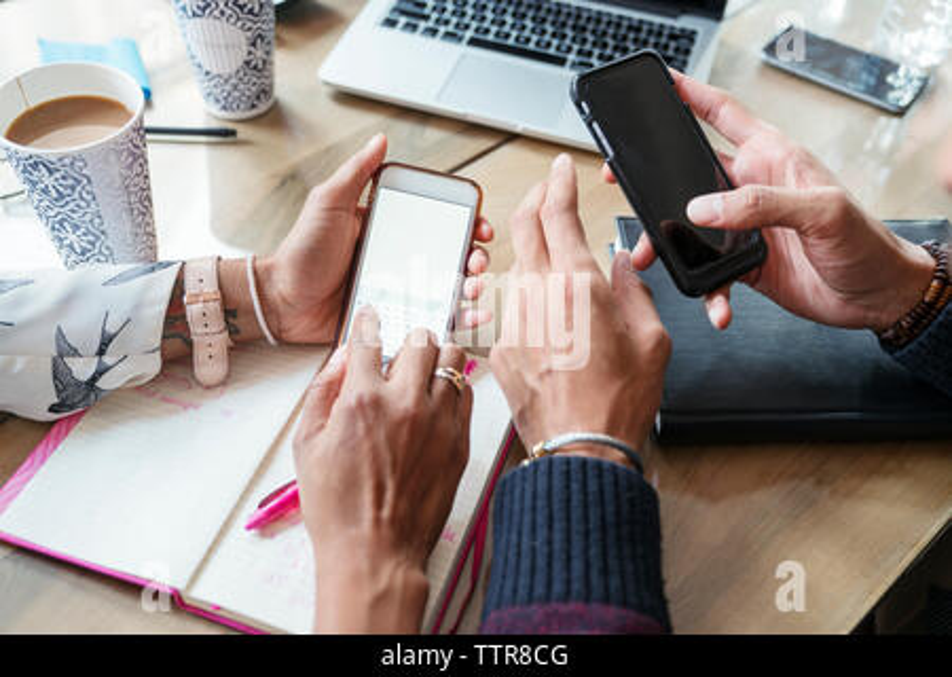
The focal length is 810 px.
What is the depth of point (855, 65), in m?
1.026
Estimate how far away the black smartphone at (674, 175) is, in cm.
68.7
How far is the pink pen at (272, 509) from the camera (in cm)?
61.6
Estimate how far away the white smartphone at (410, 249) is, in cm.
73.0
